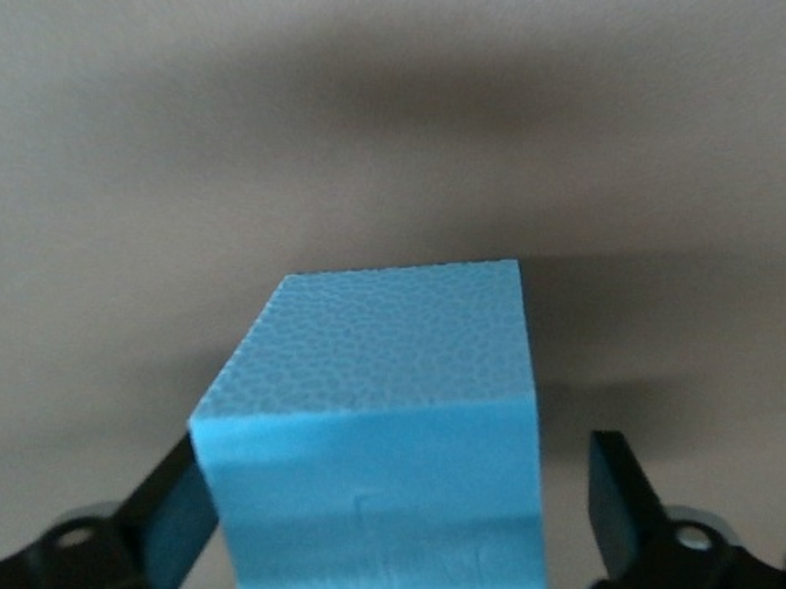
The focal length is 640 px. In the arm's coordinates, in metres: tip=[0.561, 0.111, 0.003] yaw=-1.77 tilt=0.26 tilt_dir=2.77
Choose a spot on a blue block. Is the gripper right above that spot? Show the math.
Blue block: pixel (364, 434)
Where the gripper would land: (411, 420)
Gap right in the image ~ -0.001 m
Gap up in the image ~ 0.040 m (measured parallel to the ground, though from here the point appears below the landing spot)
Image right, in the arm's axes = (cos(yaw), sin(yaw)) = (cos(-1.77), sin(-1.77)) = (-0.198, -0.980)
Image up, in the arm's axes = (-sin(yaw), cos(yaw)) = (0.980, -0.198)
Move = gap right * image right + gap up * image up = -0.001 * (-0.198, -0.980) + 0.040 * (0.980, -0.198) = (0.039, -0.007) m
Goal = tip + move = (0.561, 0.111) + (0.039, -0.007) = (0.600, 0.104) m
Distance to move = sqrt(0.039**2 + (-0.007)**2) = 0.040 m
Lined up (within 0.02 m)? 0.040 >= 0.02, so no
